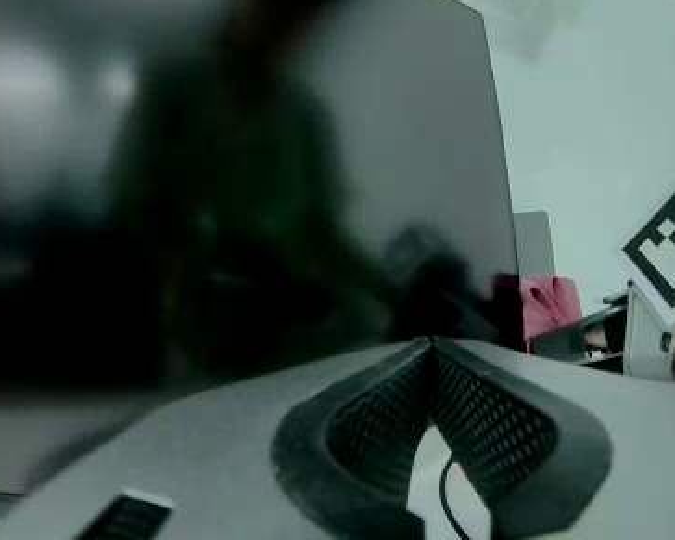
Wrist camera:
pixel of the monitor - 165,151
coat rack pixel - can't see any coat rack
